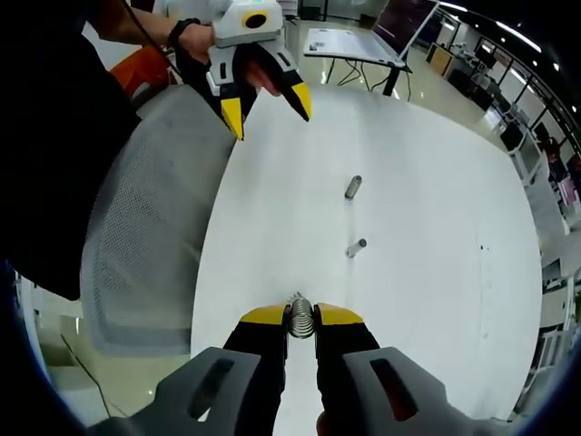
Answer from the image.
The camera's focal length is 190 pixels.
Relative to the camera, is pixel 347,138 nearer than the held spring seen at 301,311?
Answer: no
quick check: pixel 361,302 or pixel 455,169 closer to cam?
Answer: pixel 361,302
Say the depth of pixel 444,328. Measure in cm.
Answer: 23.3 cm
Tell me the distance from the viewpoint to pixel 291,298. Measure in cm.
Answer: 25.9 cm
camera to pixel 291,100 longer than camera to pixel 330,294?
Answer: no
What distance separates the held spring seen at 301,311 from pixel 361,302 (cm)?
Answer: 18.2 cm
